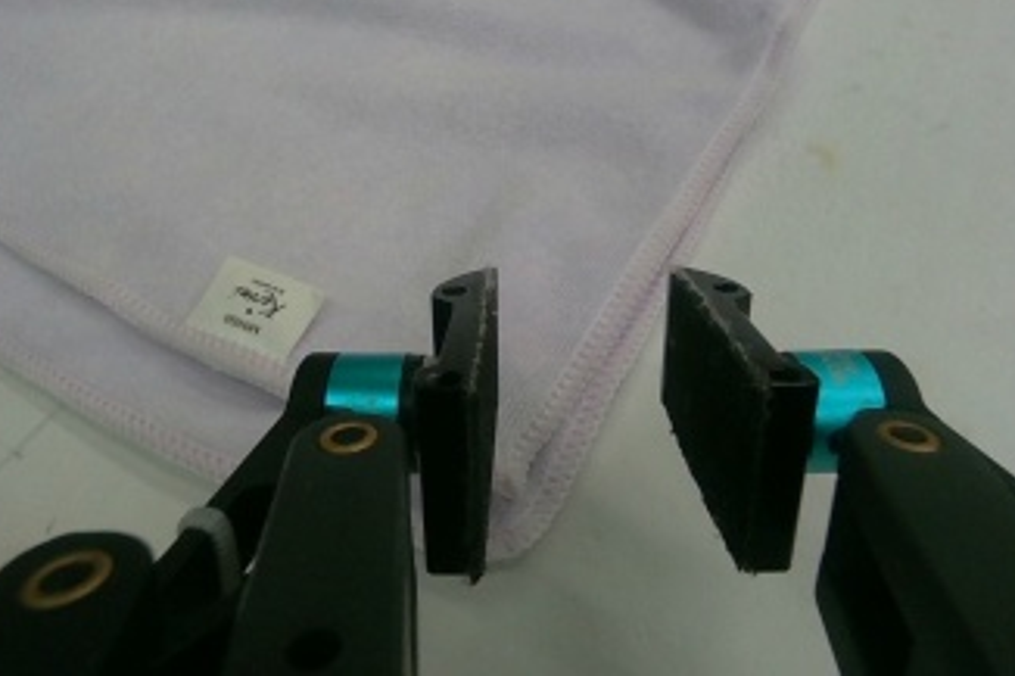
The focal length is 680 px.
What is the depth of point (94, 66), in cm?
23.0
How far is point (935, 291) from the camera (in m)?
0.156
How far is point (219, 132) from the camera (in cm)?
20.5
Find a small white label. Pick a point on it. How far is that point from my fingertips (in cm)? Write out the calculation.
Where the fingertips would meet: at (566, 341), depth ≈ 11.2 cm
Small white label: at (253, 306), depth ≈ 16.4 cm
Ahead = object depth − fingertip depth = 16.4 − 11.2 = 5.2 cm
Right of the fingertips ≈ -7.2 cm
Down from the fingertips ≈ -0.5 cm
Total distance = √(ahead² + right² + down²) = √(5.2² + (-7.2)² + (-0.5)²) = 8.9 cm
